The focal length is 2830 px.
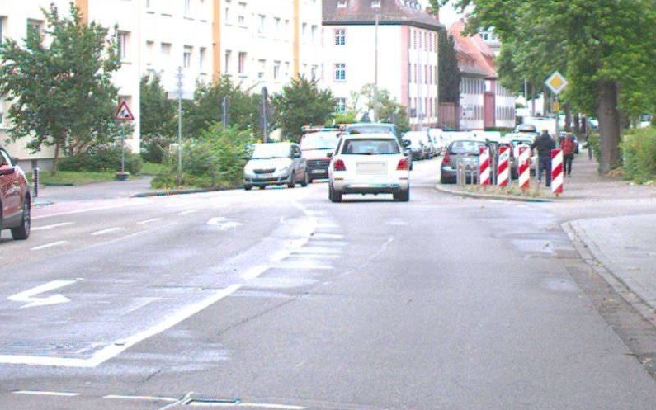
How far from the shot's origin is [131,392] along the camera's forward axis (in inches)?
702

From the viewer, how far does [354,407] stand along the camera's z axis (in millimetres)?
17348

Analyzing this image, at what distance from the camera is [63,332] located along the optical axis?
23.4 meters

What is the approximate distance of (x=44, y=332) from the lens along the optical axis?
23280mm

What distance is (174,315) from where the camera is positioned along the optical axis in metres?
26.4

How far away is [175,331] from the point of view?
78.1 feet

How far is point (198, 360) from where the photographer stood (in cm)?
2079

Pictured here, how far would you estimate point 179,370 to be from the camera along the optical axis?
19772 millimetres
